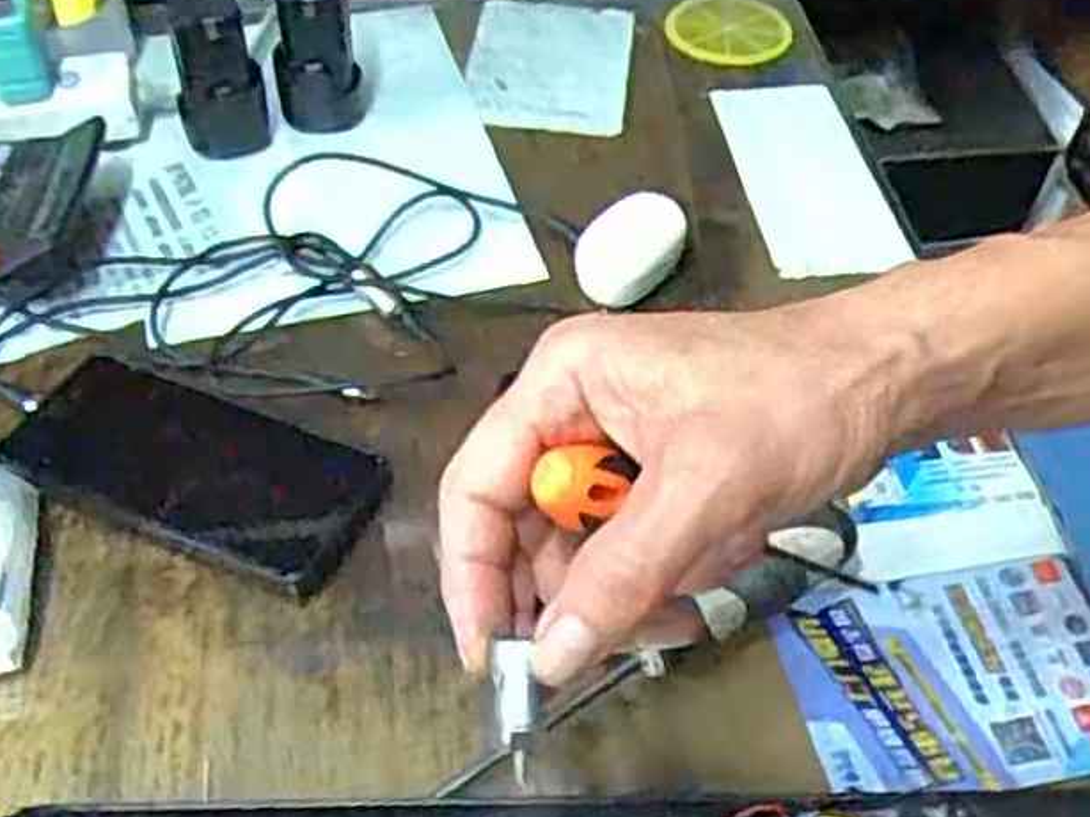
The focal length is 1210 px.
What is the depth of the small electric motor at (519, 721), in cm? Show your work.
Opposite edges: (510, 637), (524, 788)
Actual size ≈ 3.6 cm
Apparent size = √((524 - 510)² + (788 - 637)²) = 152 px
Distance = focal length × actual size / apparent size = 1210 × 3.6 / 152 = 28.7 cm
